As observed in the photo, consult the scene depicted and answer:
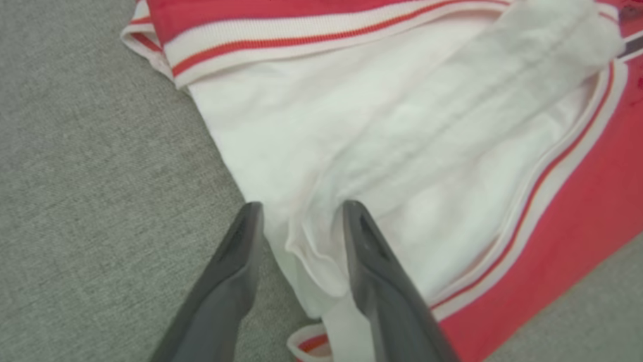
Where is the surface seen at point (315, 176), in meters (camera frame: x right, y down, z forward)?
(-0.002, -0.002, 0.120)

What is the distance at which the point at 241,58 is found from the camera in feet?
0.424

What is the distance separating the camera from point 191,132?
131mm

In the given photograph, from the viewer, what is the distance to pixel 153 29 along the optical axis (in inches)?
5.22

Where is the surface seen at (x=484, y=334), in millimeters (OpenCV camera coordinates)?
(59, 56, 129)

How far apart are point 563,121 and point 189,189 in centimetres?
13.9

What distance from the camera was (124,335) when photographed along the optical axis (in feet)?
0.374

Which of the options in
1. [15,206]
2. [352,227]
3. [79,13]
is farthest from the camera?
[79,13]

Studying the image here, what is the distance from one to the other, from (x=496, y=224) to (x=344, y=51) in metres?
0.084

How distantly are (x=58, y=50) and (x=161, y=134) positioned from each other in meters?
0.062

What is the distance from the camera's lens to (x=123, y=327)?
11.4 cm

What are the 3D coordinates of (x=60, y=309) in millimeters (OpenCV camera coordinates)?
(-94, 46, 113)

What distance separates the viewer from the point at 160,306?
11.7 cm

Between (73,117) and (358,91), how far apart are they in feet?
0.369

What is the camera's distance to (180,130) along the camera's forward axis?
13.1 cm

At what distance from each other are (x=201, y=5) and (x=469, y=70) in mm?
102

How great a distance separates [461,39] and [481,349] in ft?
0.384

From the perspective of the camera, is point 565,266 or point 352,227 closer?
point 352,227

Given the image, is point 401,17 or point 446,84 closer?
point 446,84

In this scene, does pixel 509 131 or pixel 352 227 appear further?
pixel 509 131

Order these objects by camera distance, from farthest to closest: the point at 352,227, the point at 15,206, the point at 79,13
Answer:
1. the point at 79,13
2. the point at 15,206
3. the point at 352,227

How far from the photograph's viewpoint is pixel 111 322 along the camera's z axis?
11.4 centimetres

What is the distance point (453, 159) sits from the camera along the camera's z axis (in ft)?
0.394
